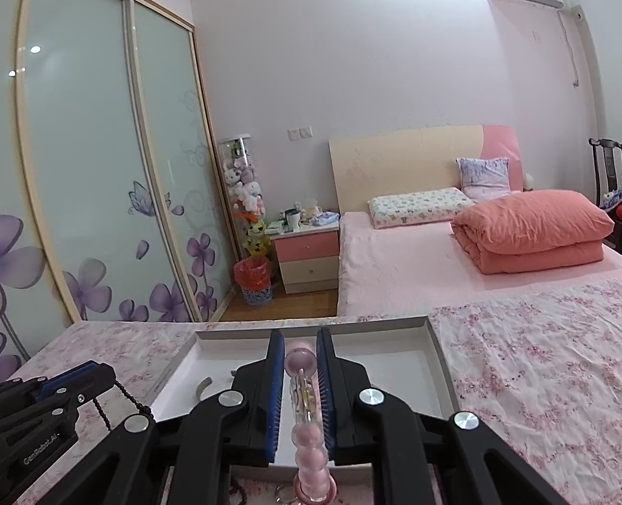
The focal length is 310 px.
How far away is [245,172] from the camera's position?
214.4 cm

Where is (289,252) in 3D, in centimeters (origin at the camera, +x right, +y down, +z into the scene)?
(-14.8, -0.2, 213.7)

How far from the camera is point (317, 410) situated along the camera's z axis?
0.11m

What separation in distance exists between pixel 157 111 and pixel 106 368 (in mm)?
1849

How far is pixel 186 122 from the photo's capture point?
1.90 m

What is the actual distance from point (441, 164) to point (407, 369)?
209.0cm

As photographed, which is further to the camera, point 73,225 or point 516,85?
point 516,85

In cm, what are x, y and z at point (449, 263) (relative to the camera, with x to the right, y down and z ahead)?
(60.4, 4.6, 125.7)

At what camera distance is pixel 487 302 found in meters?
0.42

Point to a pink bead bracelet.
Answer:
(310, 455)

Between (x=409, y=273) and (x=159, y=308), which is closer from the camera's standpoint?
(x=409, y=273)

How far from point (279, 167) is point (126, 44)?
145.0 centimetres

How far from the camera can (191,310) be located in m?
1.75

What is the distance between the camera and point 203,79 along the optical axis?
211.4 centimetres

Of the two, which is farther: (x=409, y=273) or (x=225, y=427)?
(x=409, y=273)

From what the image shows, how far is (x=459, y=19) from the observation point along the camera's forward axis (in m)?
1.71

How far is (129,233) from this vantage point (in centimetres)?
132.6

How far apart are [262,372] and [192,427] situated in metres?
0.03
